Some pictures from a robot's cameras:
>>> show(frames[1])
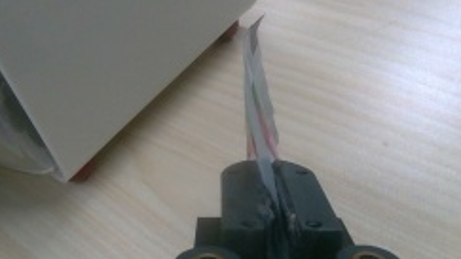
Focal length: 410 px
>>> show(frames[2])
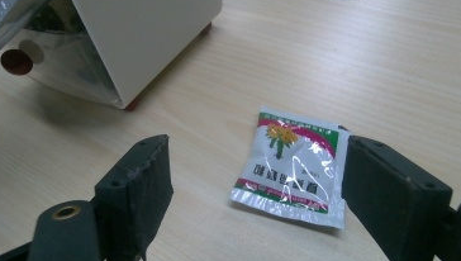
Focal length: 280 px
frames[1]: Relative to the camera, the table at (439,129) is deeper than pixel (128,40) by 3.0cm.
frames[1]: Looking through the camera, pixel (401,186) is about 17.3cm away.
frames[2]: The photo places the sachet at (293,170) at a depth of 18.2cm.
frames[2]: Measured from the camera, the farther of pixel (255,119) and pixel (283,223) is pixel (255,119).
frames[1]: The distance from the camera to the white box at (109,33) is 15.4cm.
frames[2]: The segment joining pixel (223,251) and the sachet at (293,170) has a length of 6.7cm.
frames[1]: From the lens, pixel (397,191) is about 17.1cm away.
